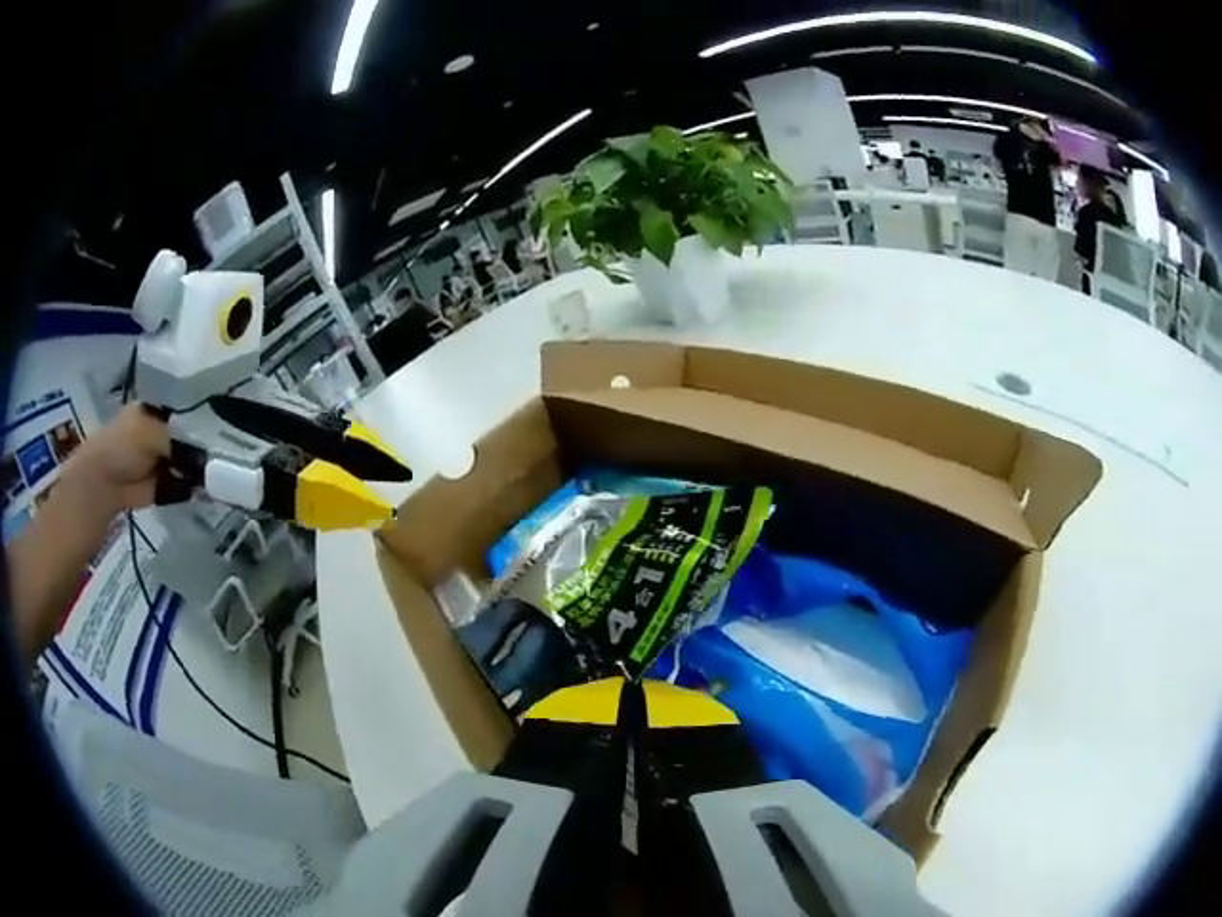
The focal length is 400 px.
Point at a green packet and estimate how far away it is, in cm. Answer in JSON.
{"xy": [673, 553], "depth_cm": 14.4}
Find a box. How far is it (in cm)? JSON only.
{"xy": [909, 488], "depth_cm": 12.1}
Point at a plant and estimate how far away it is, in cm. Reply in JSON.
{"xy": [663, 186], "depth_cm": 39.6}
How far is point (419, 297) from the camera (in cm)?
492.3
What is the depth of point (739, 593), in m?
0.157
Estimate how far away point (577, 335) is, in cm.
62.5
